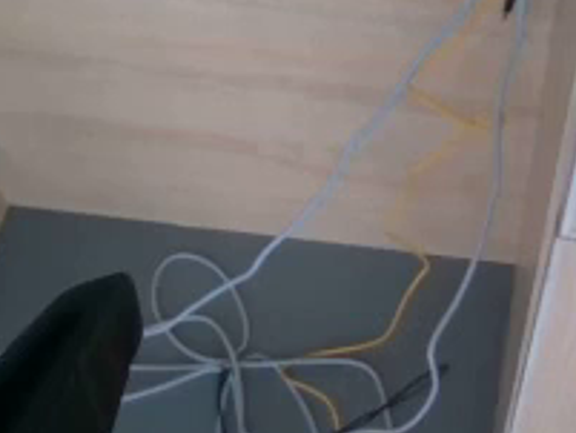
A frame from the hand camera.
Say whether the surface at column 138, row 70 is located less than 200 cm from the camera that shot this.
yep
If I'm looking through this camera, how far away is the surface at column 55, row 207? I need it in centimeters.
128.8 cm
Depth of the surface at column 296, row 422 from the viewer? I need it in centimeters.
109.4 cm
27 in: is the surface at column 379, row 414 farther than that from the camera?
yep
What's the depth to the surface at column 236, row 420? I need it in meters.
1.105 m
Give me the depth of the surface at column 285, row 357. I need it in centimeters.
114.0 cm
